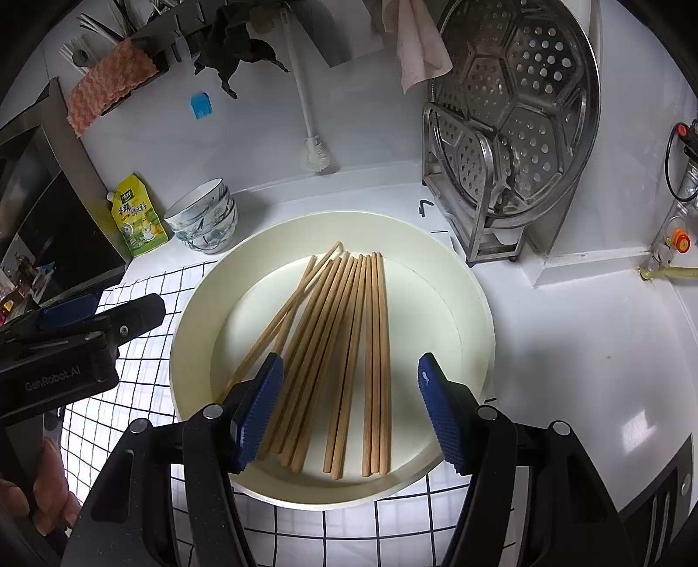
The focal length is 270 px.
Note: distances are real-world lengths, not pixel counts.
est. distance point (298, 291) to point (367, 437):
17.4 cm
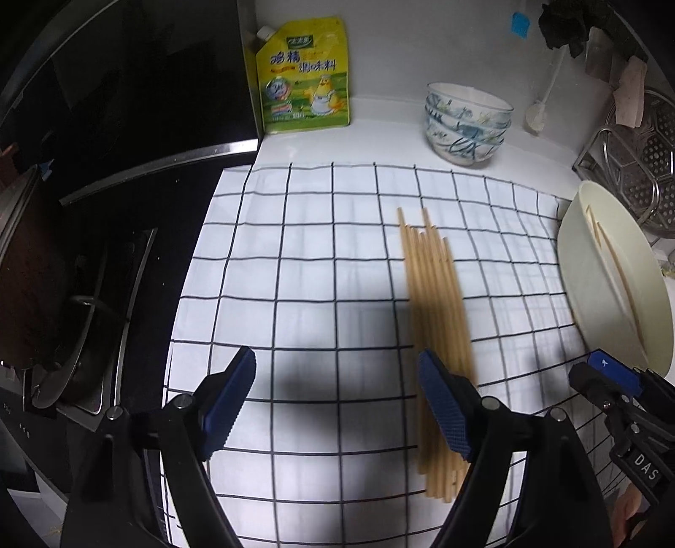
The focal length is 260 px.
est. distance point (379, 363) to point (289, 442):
8.8 cm
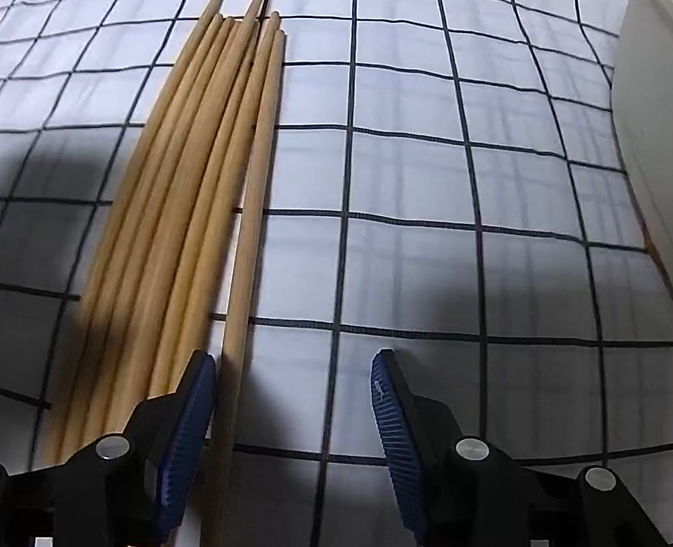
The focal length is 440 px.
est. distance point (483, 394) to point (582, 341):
4.3 cm
